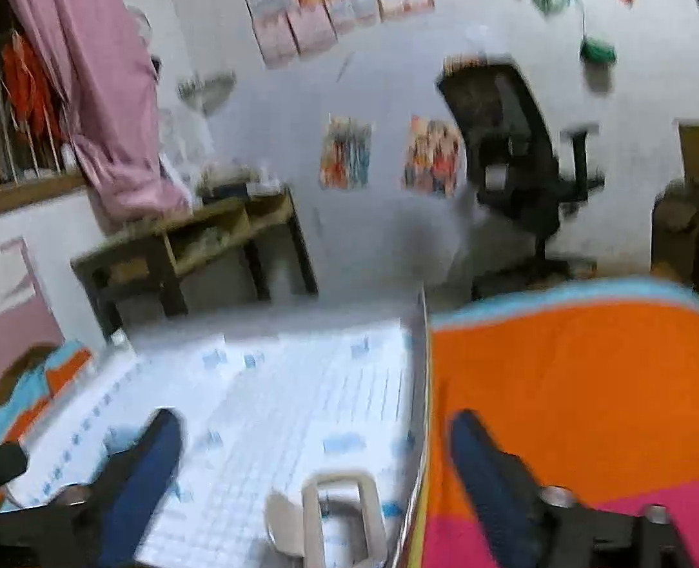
Next: depth of point (x=513, y=134) minus depth of point (x=300, y=343).
Options: 20.6 cm | 44.3 cm | 95.0 cm | 9.6 cm
Answer: 95.0 cm
What's the z-distance of point (x=37, y=539) from the camera?
Options: 3.0 cm | 4.7 cm | 1.9 cm
Answer: 4.7 cm
what depth is point (x=471, y=211) at
Options: 191.6 cm | 93.6 cm
Answer: 191.6 cm
If I drew a straight line from point (x=471, y=211) to point (x=322, y=205), how long would it be?
Options: 149.5 cm | 39.8 cm | 77.1 cm
Answer: 77.1 cm
Who's farther from the camera here, point (x=305, y=393) or point (x=122, y=247)?
Options: point (x=305, y=393) | point (x=122, y=247)
Answer: point (x=122, y=247)
What's the camera's distance to point (x=322, y=205)?
Options: 68.5 cm | 205.9 cm | 39.5 cm | 118.8 cm
Answer: 205.9 cm
